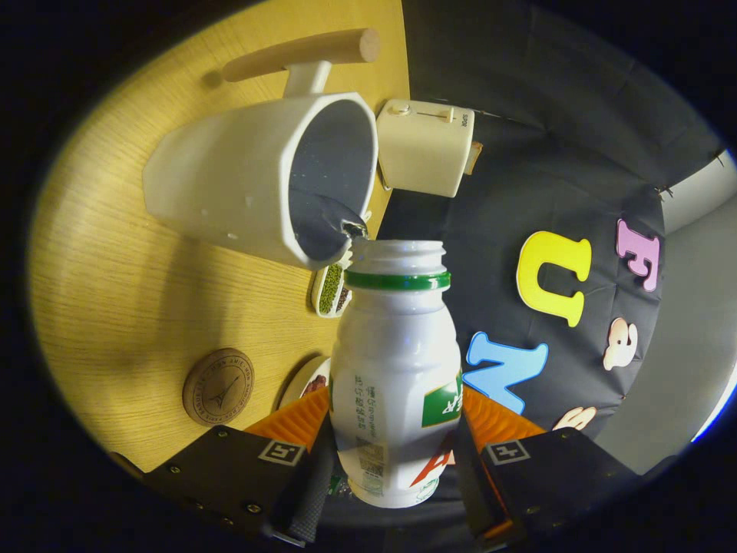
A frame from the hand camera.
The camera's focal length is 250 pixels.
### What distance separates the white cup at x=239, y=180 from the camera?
roughly 2.5 inches

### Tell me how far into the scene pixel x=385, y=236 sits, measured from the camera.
roughly 29.2 inches

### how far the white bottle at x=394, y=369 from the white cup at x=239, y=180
roughly 3.3 inches

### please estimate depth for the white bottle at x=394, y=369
roughly 3.0 inches

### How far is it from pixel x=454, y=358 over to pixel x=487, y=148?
roughly 38.8 inches

